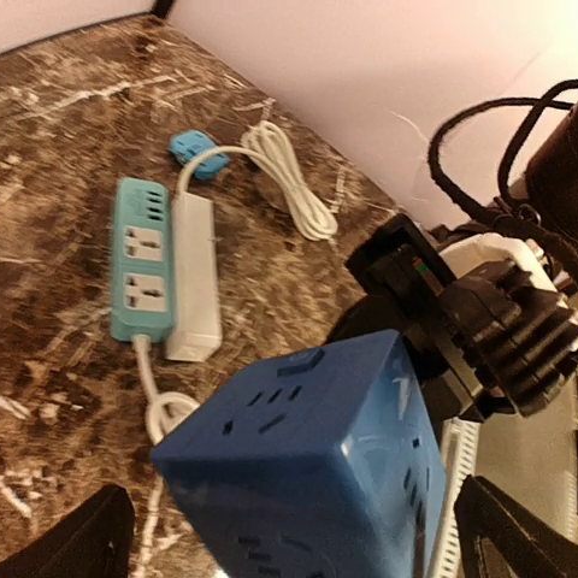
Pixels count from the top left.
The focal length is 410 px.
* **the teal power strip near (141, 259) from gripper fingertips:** 28.9 cm
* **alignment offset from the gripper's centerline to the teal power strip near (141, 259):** 12.8 cm to the left; 2.6 cm down
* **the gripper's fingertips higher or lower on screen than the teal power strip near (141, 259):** lower
